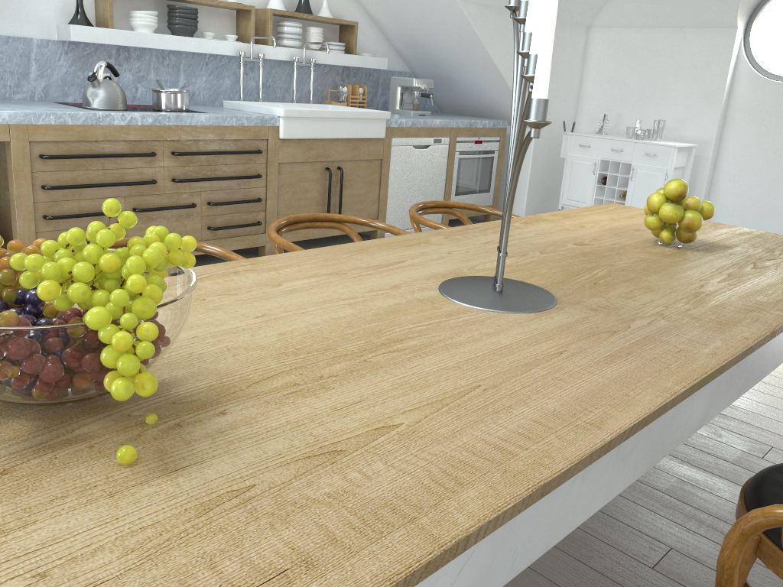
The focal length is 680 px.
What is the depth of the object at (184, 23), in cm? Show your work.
Opposite edges: (167, 18), (197, 24)
True size: about 21.4 cm
Size in pixels = sqrt((197 - 167)^2 + (24 - 18)^2) = 31 px
Depth = focal length * true size / size in pixels = 680 * 21.4 / 31 = 469.4 cm
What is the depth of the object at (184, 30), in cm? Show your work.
Opposite edges: (167, 26), (197, 29)
True size: about 21.3 cm
Size in pixels = sqrt((197 - 167)^2 + (29 - 26)^2) = 30 px
Depth = focal length * true size / size in pixels = 680 * 21.3 / 30 = 482.8 cm
